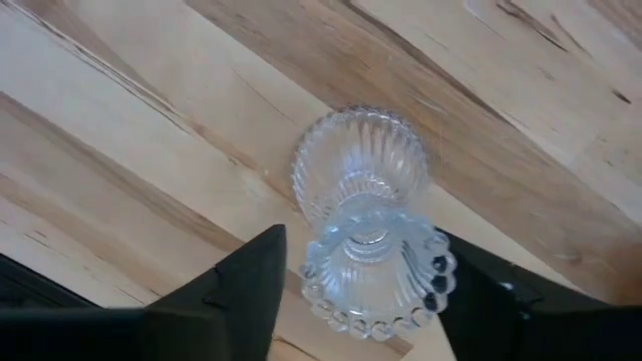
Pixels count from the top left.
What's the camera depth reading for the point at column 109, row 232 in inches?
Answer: 7.4 in
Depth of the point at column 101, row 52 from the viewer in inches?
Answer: 6.1 in
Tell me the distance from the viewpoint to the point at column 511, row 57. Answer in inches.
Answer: 5.7 in
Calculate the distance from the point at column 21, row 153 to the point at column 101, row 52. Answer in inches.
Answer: 3.1 in
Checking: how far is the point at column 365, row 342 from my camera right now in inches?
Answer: 8.1 in
